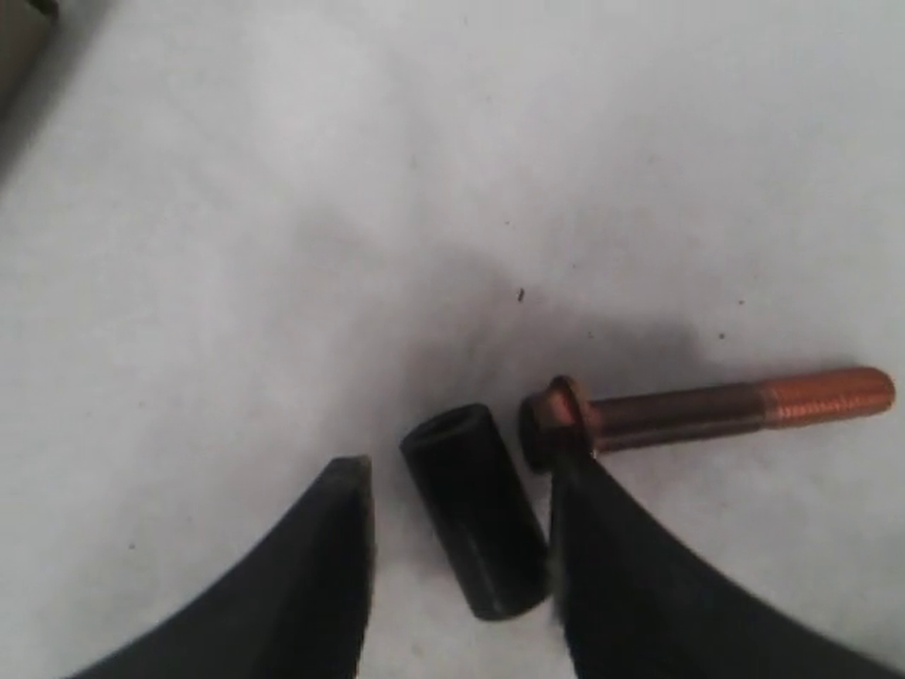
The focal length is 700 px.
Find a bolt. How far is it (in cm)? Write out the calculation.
Location: (611, 425)
Opposite edges: (519, 429), (874, 369)
Size in pixels = √((874 − 519)² + (429 − 369)²) = 360 px
Physical size ≈ 7.2 cm
Depth = focal length × physical size / size in pixels = 700 × 7.2 / 360 = 14.0 cm
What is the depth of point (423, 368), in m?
0.128
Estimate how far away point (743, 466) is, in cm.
13.7
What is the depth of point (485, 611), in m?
0.118
